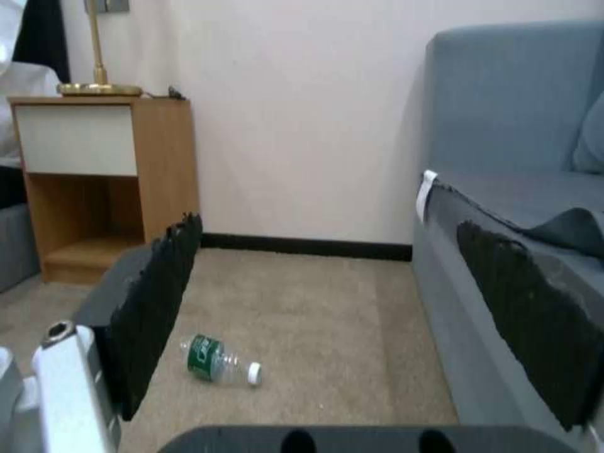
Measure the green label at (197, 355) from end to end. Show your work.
Physical size: about 5.1 cm
Edges: (189, 354), (212, 359)
Apparent size = sqrt((212 - 189)^2 + (359 - 354)^2) = 24 px
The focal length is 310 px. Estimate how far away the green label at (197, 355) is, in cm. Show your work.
Depth = focal length * physical size / apparent size = 310 * 5.1 / 24 = 65.9 cm
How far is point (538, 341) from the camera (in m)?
0.083
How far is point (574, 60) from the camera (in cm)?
78.7
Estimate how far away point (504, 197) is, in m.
0.457
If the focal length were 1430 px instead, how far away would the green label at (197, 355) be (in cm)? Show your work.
Depth = focal length * physical size / apparent size = 1430 * 5.1 / 24 = 303.9 cm
